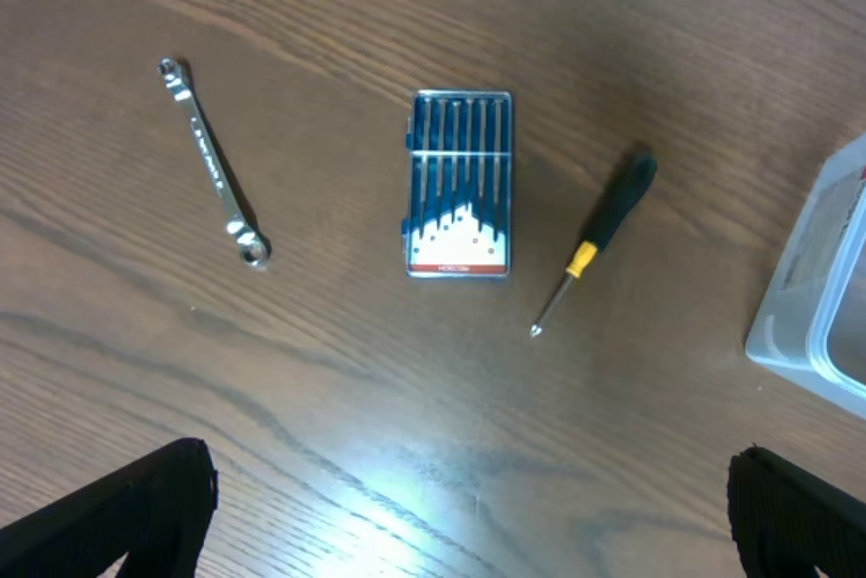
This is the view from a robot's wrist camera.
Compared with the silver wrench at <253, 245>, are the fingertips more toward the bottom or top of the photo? bottom
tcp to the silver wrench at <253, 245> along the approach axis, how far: about 27.1 centimetres
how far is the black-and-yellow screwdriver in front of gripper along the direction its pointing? about 29.7 centimetres
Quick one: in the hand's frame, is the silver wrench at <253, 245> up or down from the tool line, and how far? down 6.6 centimetres
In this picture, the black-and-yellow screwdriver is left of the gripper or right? right
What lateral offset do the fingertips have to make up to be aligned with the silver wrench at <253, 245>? left 15.3 centimetres
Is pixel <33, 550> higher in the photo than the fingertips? no
